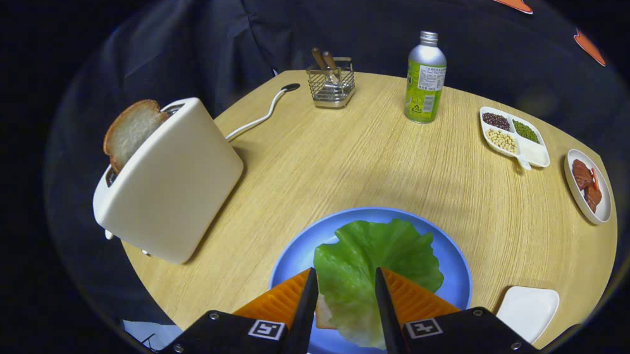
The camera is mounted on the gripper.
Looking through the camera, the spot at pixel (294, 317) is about 7.6 cm away.
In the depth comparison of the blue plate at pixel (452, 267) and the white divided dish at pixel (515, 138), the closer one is the blue plate.
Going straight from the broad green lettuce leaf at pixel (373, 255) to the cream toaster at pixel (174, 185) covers 24.8 cm.
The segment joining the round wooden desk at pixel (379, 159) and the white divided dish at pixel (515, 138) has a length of 27.8 cm.
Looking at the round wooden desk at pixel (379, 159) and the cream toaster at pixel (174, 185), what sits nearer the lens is the cream toaster.
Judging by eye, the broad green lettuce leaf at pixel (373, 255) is 18.7 cm from the camera.
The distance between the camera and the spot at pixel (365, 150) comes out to 32.5 cm.
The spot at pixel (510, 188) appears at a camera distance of 20.8 cm.
